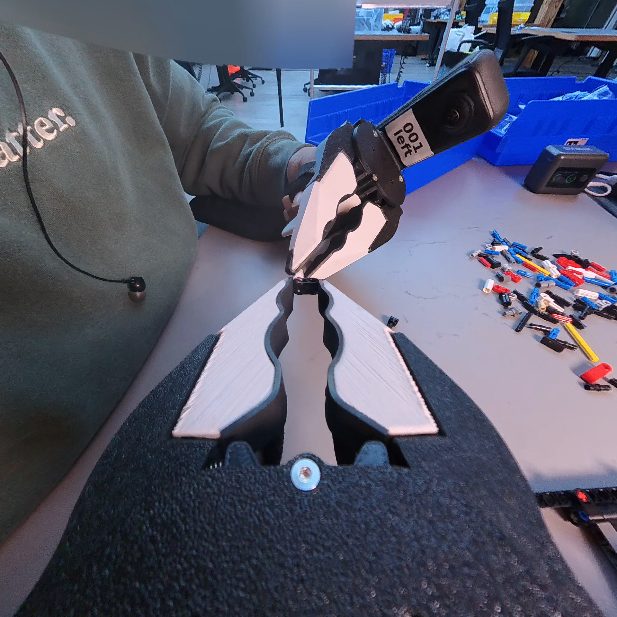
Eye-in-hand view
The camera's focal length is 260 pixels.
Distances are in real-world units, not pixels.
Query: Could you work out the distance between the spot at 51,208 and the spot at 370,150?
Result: 23.2 centimetres
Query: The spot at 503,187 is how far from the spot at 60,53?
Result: 57.1 centimetres
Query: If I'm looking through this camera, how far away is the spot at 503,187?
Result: 44.2 centimetres
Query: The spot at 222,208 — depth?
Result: 35.6 centimetres
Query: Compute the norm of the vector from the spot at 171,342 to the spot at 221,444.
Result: 20.3 centimetres
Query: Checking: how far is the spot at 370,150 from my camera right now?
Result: 20.6 centimetres
